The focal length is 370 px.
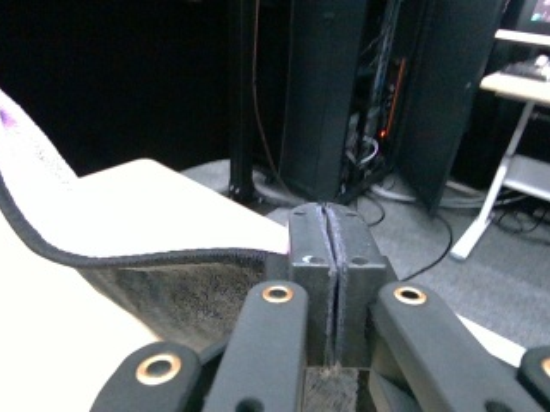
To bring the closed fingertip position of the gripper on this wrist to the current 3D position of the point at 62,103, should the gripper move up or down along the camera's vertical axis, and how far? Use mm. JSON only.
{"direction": "up", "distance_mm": 365}

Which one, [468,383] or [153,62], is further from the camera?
[153,62]

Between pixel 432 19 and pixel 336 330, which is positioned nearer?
pixel 336 330

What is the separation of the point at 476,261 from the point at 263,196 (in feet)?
3.56

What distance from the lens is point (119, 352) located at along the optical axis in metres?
0.37

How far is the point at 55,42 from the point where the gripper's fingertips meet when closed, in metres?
1.44

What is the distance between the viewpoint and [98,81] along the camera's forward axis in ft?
4.56

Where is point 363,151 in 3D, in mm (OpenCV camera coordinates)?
(487, -296, 2037)

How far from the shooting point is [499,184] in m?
1.77

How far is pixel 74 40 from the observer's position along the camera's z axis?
127.6cm

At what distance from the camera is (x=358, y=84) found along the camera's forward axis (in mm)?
1735

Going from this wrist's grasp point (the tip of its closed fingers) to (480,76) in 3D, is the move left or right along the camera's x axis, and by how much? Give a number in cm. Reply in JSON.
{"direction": "right", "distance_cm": 76.7}

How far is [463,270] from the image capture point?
163.7 cm

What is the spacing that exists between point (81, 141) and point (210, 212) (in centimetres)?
106.0

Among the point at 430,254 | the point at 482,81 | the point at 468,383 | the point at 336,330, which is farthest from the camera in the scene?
the point at 430,254

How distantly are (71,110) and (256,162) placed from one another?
3.121 feet

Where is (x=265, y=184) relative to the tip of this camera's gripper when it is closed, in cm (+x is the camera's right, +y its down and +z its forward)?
(-6.2, -12.7, 200.0)

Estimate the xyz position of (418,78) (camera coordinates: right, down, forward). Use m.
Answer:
(0.733, -0.652, 1.878)

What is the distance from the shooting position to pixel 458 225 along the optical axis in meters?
1.95

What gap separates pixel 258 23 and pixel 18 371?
1558 millimetres

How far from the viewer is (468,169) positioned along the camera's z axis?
2215mm

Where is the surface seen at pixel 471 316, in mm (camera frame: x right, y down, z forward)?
(752, 424, 1400)

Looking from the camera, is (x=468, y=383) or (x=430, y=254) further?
(x=430, y=254)

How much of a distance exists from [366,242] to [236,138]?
68.34 inches

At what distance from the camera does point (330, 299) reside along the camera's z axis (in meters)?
0.08

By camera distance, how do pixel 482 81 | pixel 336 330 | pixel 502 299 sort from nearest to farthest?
pixel 336 330, pixel 482 81, pixel 502 299

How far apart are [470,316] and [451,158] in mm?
656
